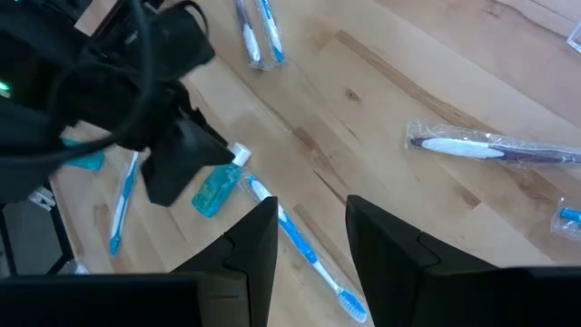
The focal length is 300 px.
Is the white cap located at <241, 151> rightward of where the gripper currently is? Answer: no
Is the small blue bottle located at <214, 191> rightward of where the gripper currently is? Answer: no
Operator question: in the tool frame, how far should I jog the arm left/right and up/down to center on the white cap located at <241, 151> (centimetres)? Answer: 6.6 cm left and 5.2 cm down
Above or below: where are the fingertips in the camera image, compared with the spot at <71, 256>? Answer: above
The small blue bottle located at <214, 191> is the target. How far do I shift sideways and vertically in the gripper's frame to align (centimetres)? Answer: 9.5 cm left and 9.4 cm down
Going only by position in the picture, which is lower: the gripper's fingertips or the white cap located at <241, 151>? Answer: the gripper's fingertips
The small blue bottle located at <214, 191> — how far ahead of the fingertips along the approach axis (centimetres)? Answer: 20.8 cm
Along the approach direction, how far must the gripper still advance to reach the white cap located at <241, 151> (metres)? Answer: 0.225 m
